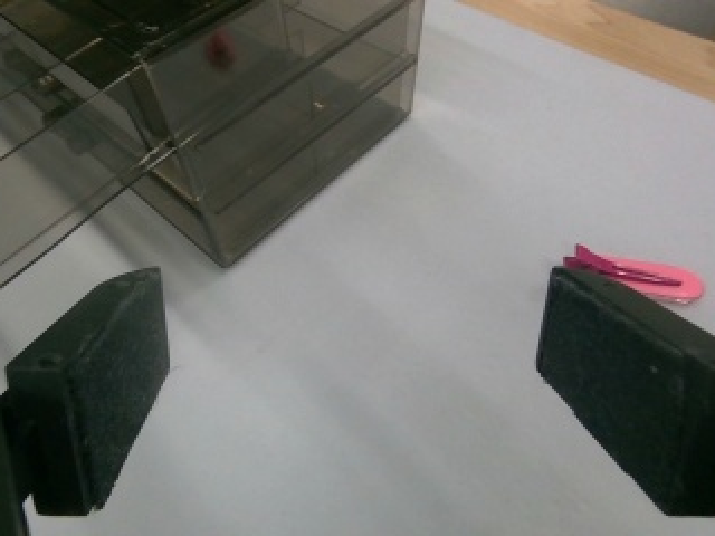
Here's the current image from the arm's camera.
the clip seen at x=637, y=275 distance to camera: 20.8 centimeters
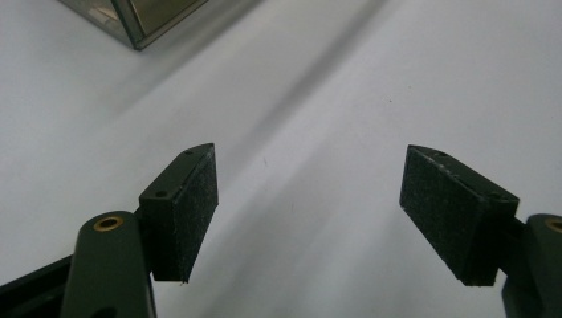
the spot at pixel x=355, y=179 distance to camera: 14.4 centimeters
